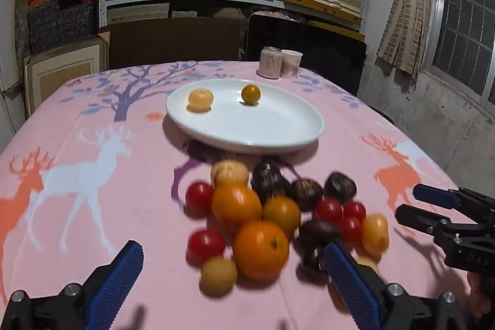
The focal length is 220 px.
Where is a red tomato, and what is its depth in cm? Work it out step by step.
Pixel: (207, 244)
Edge pixels: (187, 253), (223, 236)
Apparent span = sqrt((223 - 187)^2 + (253 - 236)^2) = 40 px
True span ≈ 3.2 cm
Depth = focal length * true span / apparent span = 220 * 3.2 / 40 = 17.6 cm
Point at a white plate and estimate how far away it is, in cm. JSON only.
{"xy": [282, 124], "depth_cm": 37.0}
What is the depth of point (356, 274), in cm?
7.7
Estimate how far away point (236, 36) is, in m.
1.231
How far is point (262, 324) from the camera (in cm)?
14.4
